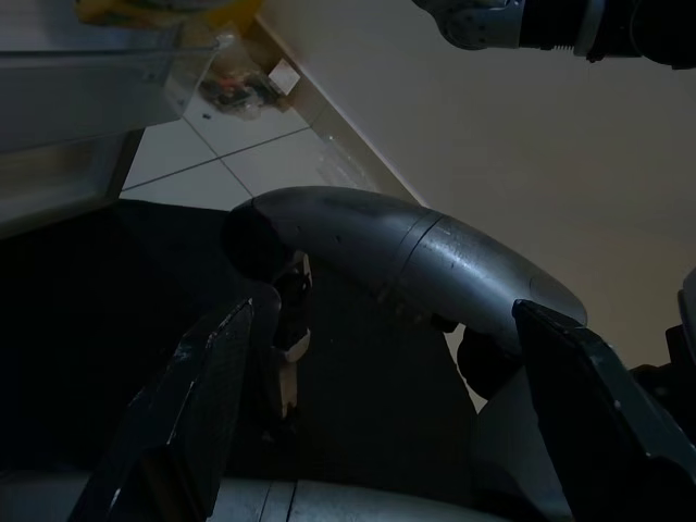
What is the distance between point (468, 270) and point (261, 445), measured point to point in inches?
Answer:
18.1
What is the distance between point (333, 163) and point (670, 434), measured point to point in inches?
Answer:
45.0
What is the distance between point (170, 430) and point (286, 284), measured point to point in inches?
Answer:
18.4
Give the depth of point (286, 284) relative to the camera. (Unit: inches)
Answer:
20.9
How do point (170, 430) and point (358, 119) compare, which is closer to the camera?
Answer:
point (170, 430)
Point (333, 163) closer than 100 in to the lens? True or false?
Answer:
True.
